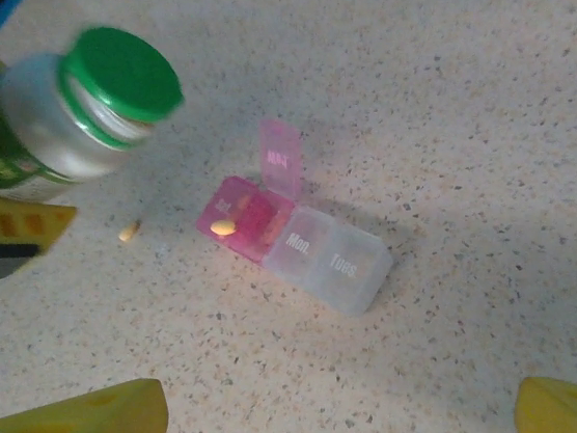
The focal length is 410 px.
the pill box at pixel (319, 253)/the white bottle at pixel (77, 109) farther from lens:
the pill box
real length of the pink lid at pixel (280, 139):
4.0 centimetres
